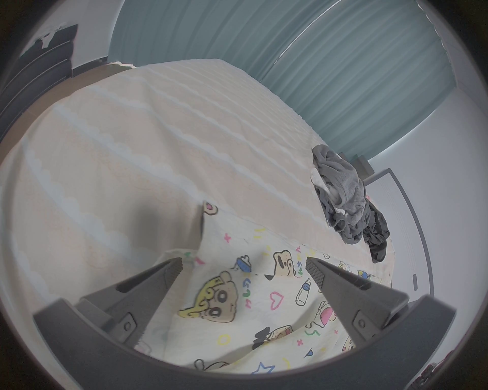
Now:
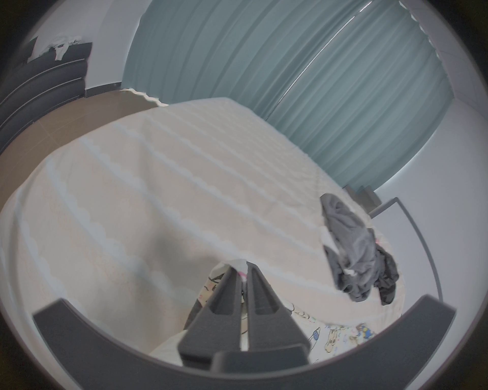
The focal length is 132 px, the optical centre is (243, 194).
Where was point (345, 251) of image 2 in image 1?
[335, 190]
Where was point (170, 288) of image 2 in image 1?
[172, 178]
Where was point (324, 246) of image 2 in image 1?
[315, 185]
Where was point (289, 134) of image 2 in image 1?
[284, 98]
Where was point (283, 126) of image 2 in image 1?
[277, 89]
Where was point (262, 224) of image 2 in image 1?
[255, 150]
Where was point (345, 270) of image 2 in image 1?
[336, 208]
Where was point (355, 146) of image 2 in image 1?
[350, 114]
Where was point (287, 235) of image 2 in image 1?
[279, 164]
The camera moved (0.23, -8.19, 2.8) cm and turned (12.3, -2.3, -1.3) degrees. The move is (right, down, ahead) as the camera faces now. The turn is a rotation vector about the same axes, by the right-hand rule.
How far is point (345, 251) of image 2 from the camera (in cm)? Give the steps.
Same point in image 1: (335, 190)
Lens distortion: too large to triangulate
Depth by eye ≈ 25.8 cm
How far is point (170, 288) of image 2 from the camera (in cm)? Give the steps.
Same point in image 1: (172, 178)
Lens distortion: too large to triangulate
Depth by eye ≈ 10.1 cm
